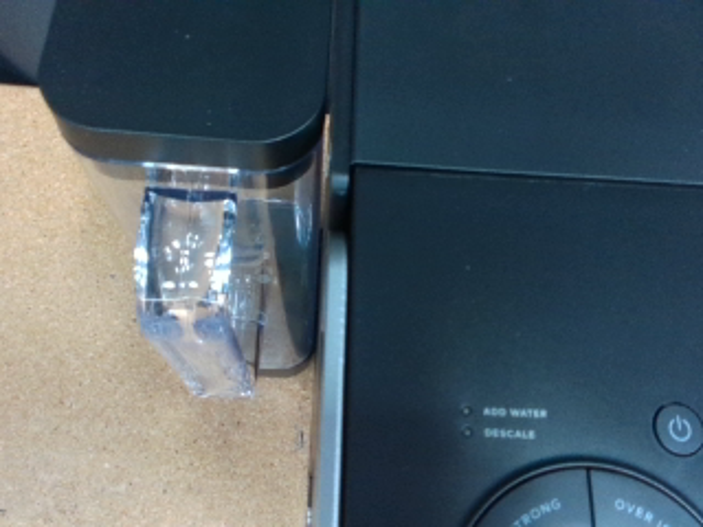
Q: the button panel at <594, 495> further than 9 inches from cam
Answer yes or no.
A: No.
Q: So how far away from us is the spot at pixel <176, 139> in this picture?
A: 7.0 inches.
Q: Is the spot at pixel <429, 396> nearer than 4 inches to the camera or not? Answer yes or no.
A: No.
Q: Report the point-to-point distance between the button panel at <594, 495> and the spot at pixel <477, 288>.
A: 2.1 inches.
